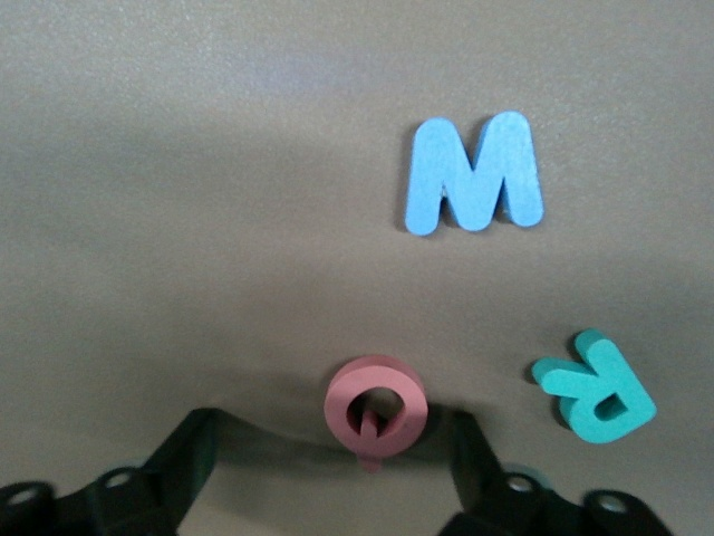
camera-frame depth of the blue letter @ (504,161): 0.117 m
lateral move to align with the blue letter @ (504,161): 0.049 m right
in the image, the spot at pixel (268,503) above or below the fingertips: below
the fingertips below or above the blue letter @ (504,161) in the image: below
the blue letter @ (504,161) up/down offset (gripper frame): 0.096 m up
